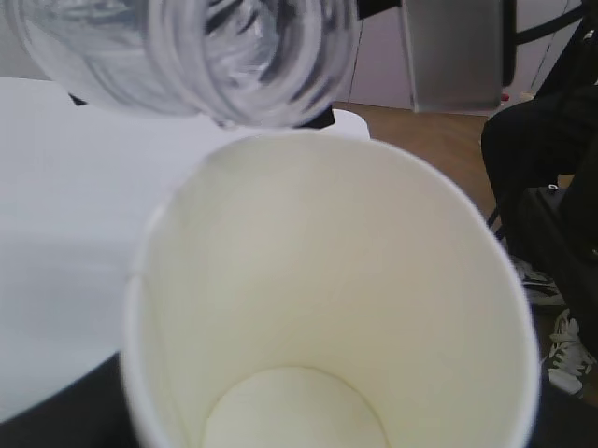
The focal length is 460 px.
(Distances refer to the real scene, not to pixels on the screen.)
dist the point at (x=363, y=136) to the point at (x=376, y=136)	158.1 cm
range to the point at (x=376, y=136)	199.8 cm
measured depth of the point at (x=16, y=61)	82.2 cm
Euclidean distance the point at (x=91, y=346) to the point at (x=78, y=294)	4.0 cm
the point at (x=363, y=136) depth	46.0 cm
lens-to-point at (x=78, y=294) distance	27.3 cm
